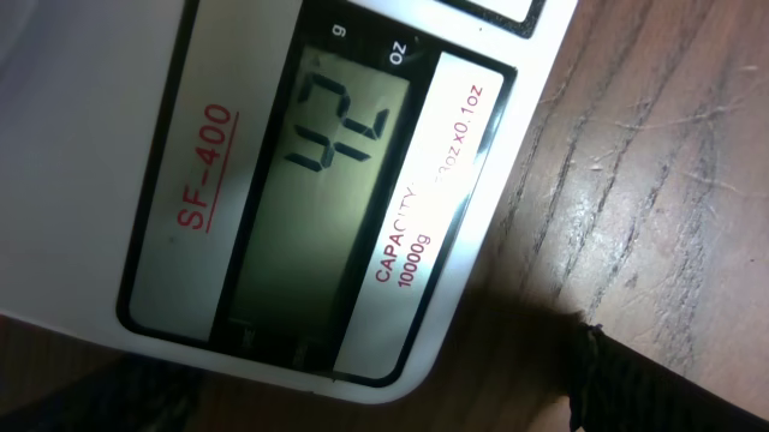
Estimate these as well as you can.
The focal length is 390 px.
> In the wrist-mounted camera's picture, how far above or below the tool's aim does the scale at (260, 145) appear? Use mm. No need to be exact. Reply in plain English.
In end-effector coordinates, the vertical delta from the gripper's pointing axis to the scale at (260, 145) is 53 millimeters up.
> Gripper needs to face the display at (349, 96). What's the shift across and up/down? Use mm. No need to be exact. Reply in plain English.
The end effector points straight at the display at (349, 96) after shifting 6 millimeters left and 61 millimeters up.
> How far does the scale at (260, 145) sit to either side of the jaws? Use mm. No need to be exact. Reply in plain English.
Lining my fingers up with the scale at (260, 145) takes a sideways move of 22 millimeters left.
